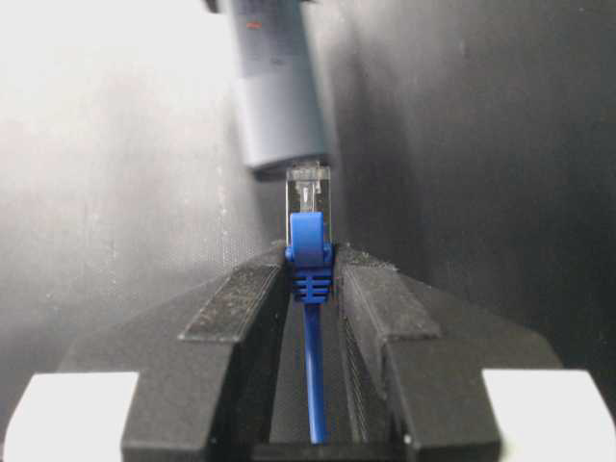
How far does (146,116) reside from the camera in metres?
0.213

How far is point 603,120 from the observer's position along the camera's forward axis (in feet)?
0.620

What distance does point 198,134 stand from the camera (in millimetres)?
208

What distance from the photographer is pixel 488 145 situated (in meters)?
0.193

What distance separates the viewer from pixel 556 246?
0.181m

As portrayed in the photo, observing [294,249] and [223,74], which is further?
[223,74]

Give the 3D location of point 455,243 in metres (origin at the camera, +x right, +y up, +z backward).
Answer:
(0.045, -0.001, -0.186)

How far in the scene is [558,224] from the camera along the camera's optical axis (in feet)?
0.599

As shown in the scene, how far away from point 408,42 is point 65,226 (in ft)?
0.421

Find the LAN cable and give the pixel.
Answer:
(310, 245)

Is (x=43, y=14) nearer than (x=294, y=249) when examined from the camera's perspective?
No

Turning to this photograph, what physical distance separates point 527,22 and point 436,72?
0.034 meters

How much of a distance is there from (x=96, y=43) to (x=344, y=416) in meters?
0.155

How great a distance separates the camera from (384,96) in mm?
202

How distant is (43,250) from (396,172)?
0.117m

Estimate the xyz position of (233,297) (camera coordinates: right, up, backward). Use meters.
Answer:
(-0.012, -0.010, -0.104)

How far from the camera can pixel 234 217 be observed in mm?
199

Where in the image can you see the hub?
[278,105]
